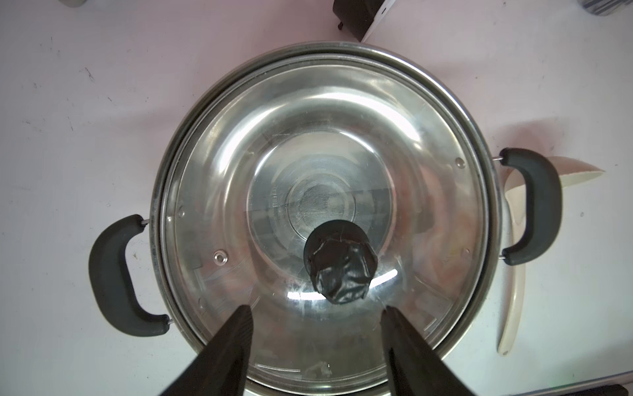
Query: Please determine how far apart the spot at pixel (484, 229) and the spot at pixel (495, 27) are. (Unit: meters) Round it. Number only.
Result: 0.24
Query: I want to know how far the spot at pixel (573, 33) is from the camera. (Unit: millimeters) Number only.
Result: 272
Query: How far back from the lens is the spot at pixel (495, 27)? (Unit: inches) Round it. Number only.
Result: 10
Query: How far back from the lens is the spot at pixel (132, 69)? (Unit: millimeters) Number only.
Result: 248
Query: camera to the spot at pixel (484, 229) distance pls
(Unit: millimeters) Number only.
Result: 185
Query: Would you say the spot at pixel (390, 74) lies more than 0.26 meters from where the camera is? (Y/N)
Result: N
